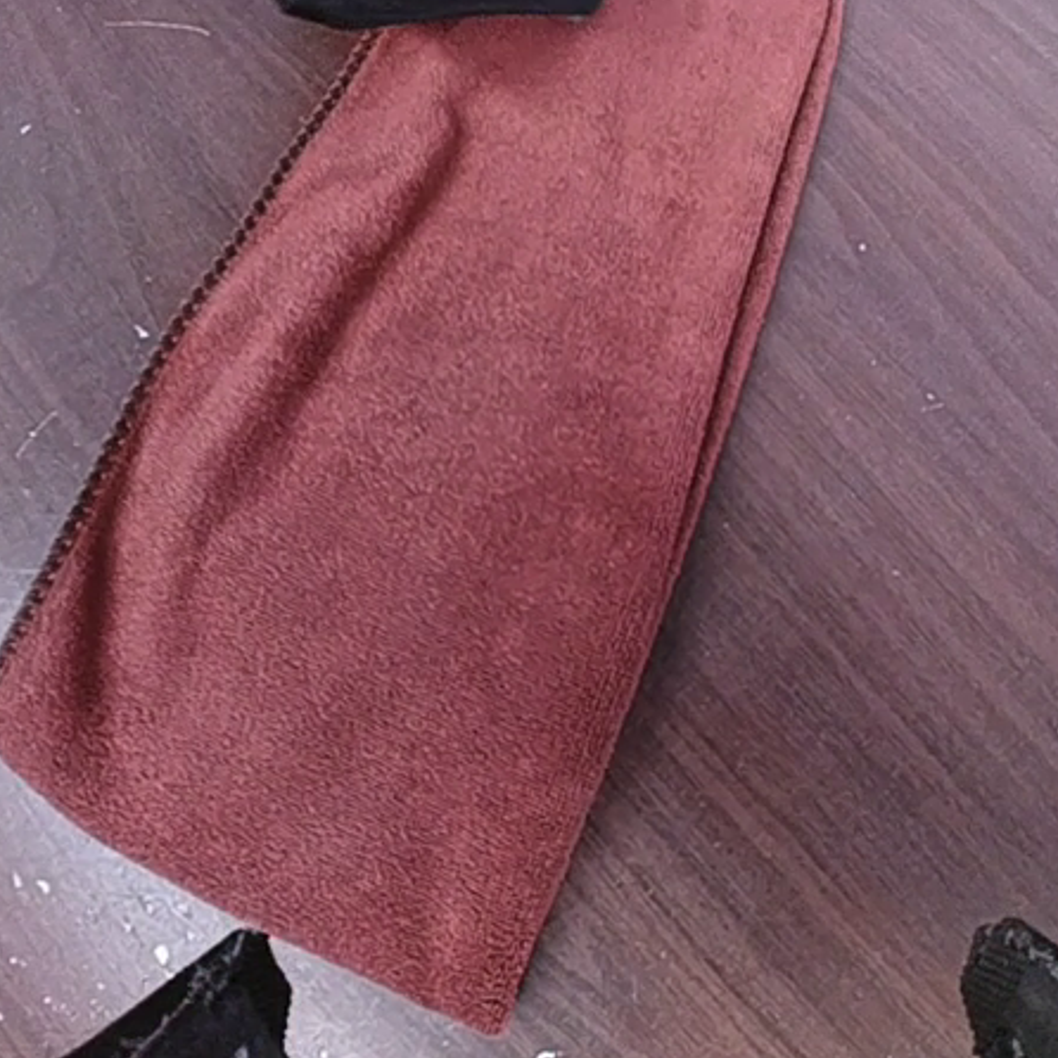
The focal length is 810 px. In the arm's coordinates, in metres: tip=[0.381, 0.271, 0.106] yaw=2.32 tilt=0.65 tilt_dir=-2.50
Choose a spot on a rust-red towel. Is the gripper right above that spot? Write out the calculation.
Rust-red towel: at (323, 655)
Spot straight below the gripper: (598, 875)
Offset right in the picture ≈ -0.062 m
Offset up in the picture ≈ 0.051 m
Picture right, in the arm's axes = (cos(yaw), sin(yaw)) = (cos(2.32), sin(2.32)) = (-0.681, 0.732)
Picture up, in the arm's axes = (-sin(yaw), cos(yaw)) = (-0.732, -0.681)
Move = offset right · picture right + offset up · picture up = -0.062 · (-0.681, 0.732) + 0.051 · (-0.732, -0.681) = (0.005, -0.080) m
Target = tip + move = (0.381, 0.271) + (0.005, -0.080) = (0.386, 0.191) m
Length of the move = √(0.005² + (-0.080)²) = 0.080 m
Lined up (within 0.02 m)? 0.080 ≥ 0.02, so no
